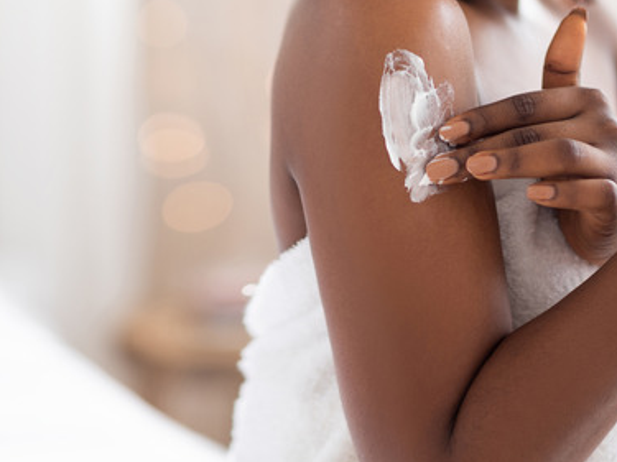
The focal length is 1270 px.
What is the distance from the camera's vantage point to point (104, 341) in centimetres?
301

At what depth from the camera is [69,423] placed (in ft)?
5.58

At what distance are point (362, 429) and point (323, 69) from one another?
22 centimetres

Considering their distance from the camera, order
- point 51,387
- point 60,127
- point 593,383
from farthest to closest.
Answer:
point 60,127 → point 51,387 → point 593,383

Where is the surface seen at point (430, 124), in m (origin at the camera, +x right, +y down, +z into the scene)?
(0.07, -0.06, 0.75)

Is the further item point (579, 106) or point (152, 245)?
point (152, 245)

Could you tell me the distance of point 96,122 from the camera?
9.57ft

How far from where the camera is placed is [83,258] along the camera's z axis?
301cm

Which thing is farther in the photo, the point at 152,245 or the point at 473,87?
the point at 152,245

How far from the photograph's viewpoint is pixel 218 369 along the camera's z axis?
9.22ft

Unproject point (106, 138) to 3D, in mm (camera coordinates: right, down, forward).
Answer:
(-456, -209, 2921)

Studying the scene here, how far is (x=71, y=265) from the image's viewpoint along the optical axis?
3003mm

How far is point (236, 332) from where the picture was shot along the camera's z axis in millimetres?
2701

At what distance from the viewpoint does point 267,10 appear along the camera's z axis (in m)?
2.97

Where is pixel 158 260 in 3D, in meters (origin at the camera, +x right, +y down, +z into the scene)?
(-0.36, 0.07, 3.16)

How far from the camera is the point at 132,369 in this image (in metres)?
3.07

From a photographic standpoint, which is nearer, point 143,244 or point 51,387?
point 51,387

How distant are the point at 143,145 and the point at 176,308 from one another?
40 cm

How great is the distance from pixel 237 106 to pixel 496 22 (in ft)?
6.85

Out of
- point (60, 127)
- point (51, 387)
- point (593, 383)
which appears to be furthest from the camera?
point (60, 127)

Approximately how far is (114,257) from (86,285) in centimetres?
9

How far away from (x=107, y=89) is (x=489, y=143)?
2.24 meters

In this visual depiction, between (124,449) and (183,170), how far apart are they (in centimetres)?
152
